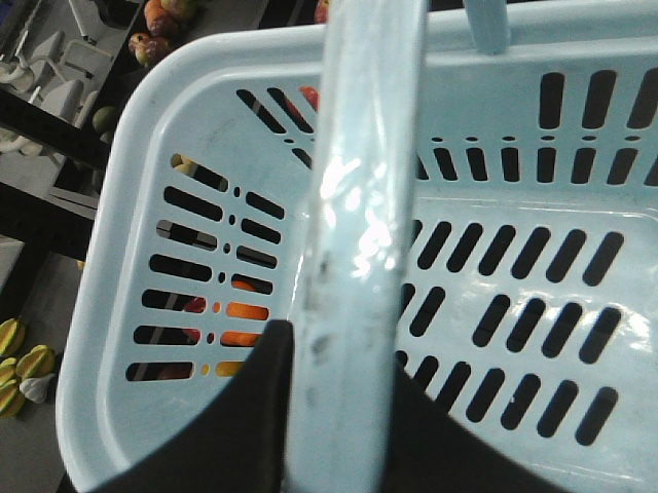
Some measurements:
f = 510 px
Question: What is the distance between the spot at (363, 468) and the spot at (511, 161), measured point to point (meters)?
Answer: 0.225 m.

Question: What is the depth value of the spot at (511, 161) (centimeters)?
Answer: 26.0 cm.

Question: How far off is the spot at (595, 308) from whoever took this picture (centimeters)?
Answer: 26.7 cm.

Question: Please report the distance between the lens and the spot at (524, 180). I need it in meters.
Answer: 0.276 m.

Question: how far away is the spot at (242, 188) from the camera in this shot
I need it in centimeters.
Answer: 28.8 cm.

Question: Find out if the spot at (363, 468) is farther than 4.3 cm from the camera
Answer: Yes.

